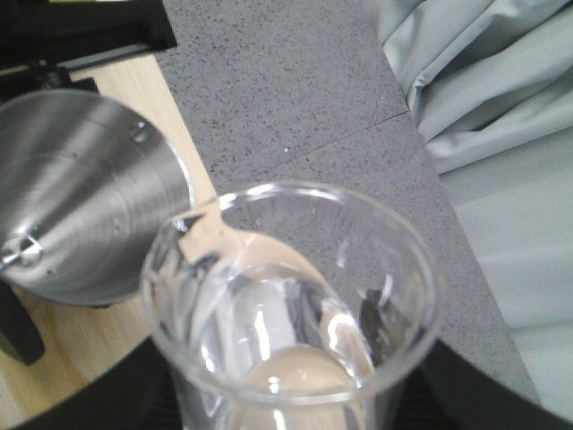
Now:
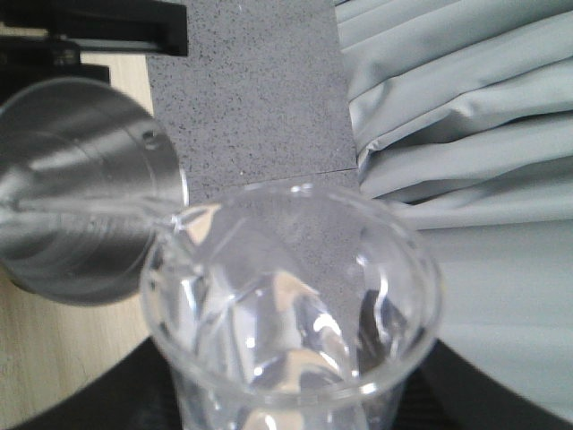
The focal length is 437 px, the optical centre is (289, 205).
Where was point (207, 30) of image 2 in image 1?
[213, 20]
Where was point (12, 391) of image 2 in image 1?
hidden
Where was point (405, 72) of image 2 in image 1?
out of view
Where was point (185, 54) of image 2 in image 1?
[174, 44]
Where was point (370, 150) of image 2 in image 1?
[418, 88]
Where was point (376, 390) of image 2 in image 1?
moved
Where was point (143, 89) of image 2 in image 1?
[165, 96]
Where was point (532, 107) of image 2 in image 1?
out of view
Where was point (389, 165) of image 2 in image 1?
[443, 96]
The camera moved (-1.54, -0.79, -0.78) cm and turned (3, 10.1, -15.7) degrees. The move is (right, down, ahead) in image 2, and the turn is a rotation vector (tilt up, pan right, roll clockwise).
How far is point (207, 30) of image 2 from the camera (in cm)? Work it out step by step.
Match in image 1: (213, 20)
Lens distortion: small
Corrected for the turn = (213, 20) rotated by (-3, -10.1, 15.7) degrees = (186, 16)
Shift in x = 186 − 207 = -21 px
Pixels from centre = 186 − 289 = -103 px
Depth = (focal length × move right − pixels from centre × move ahead) / shift = (437 × (-1.54) − (-103) × (-0.78)) / (-21) = (-672.98 − 80.34) / (-21) = -753.32 / (-21) = 35.9 cm
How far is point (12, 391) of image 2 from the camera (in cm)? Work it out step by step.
Match in image 1: hidden, so can't triangulate
Depth ≈ 19.5 cm
